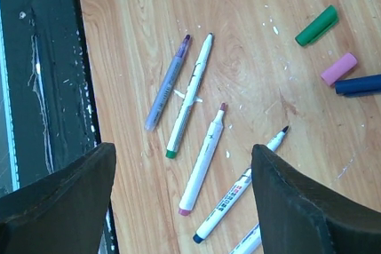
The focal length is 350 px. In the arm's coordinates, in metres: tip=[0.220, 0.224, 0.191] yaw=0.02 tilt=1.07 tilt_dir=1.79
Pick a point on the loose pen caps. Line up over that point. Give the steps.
Loose pen caps: pixel (339, 68)
Spot straight below the gripper: (257, 160)
Offset right in the image ≈ 0.075 m
Offset up in the image ≈ 0.075 m
Image right, in the arm's axes = (cos(yaw), sin(yaw)) = (cos(0.02), sin(0.02)) = (1.000, 0.020)
Image up, in the arm's axes = (-sin(yaw), cos(yaw)) = (-0.020, 1.000)
Move = offset right * image right + offset up * image up = 0.075 * (1.000, 0.020) + 0.075 * (-0.020, 1.000) = (0.073, 0.076) m
Goal = tip + move = (0.220, 0.224) + (0.073, 0.076) = (0.293, 0.300) m
Length of the move = sqrt(0.073^2 + 0.076^2) = 0.105 m
Already lined up (within 0.02 m)? 0.105 >= 0.02, so no
